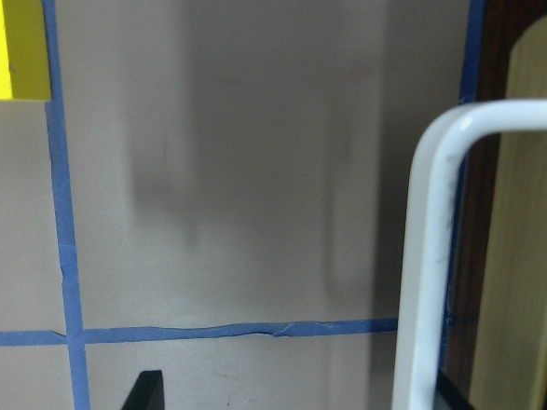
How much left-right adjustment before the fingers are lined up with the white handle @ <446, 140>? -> My estimate is 2.0 inches to the right.
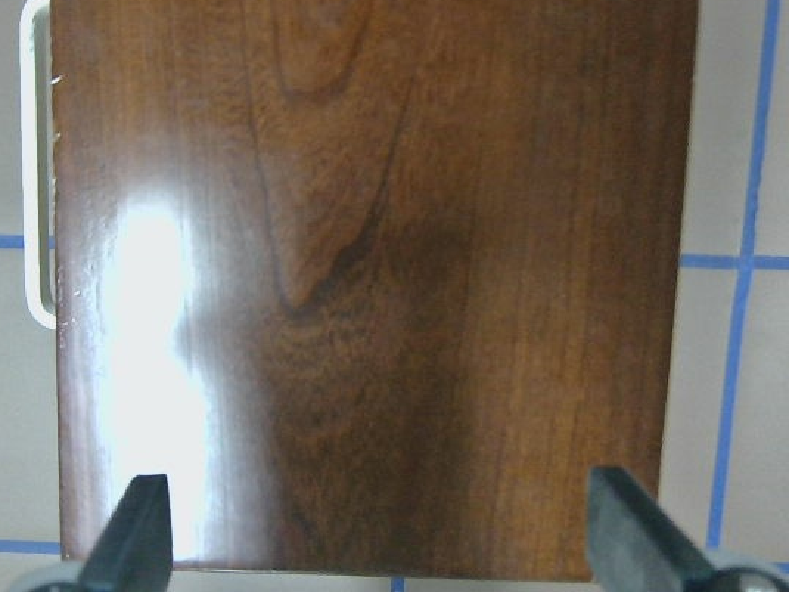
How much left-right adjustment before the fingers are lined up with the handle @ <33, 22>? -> My estimate is 5.9 inches to the left.
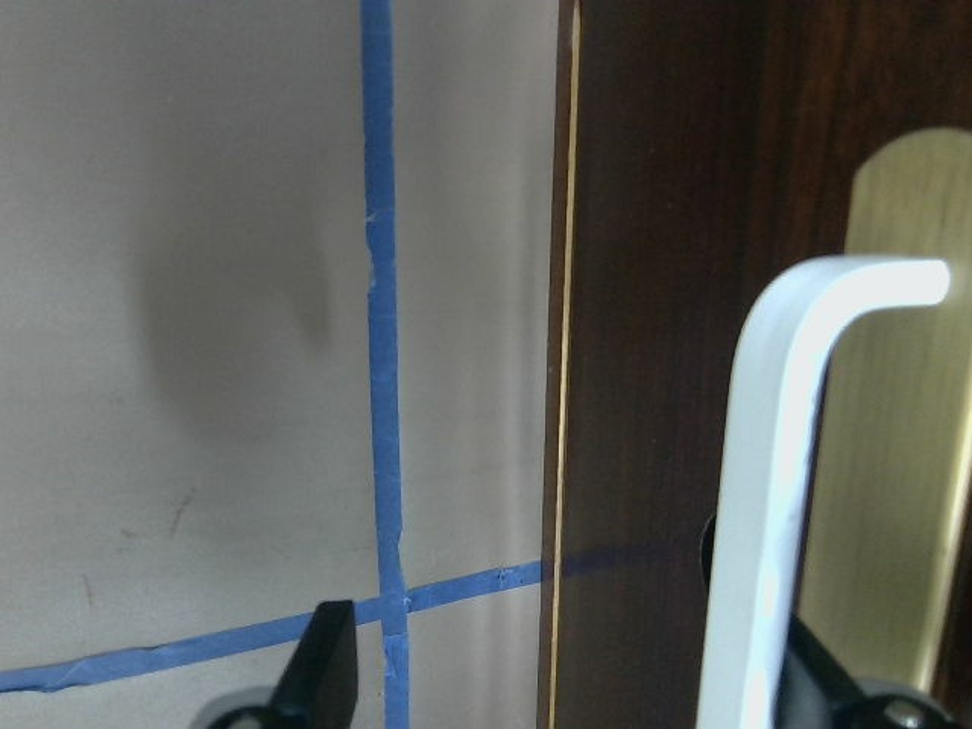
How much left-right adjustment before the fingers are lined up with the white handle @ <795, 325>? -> My estimate is 1.4 inches to the right.
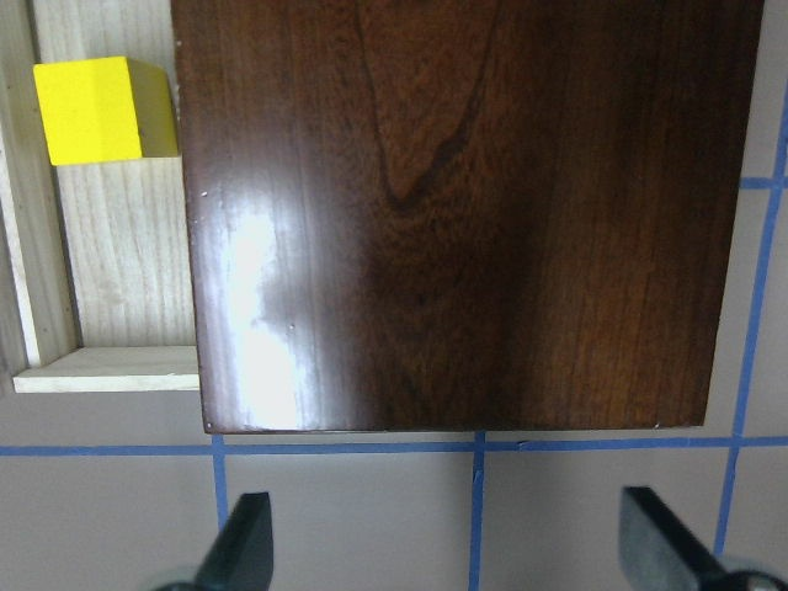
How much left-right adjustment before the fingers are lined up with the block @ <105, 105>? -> My estimate is 6.4 inches to the left.
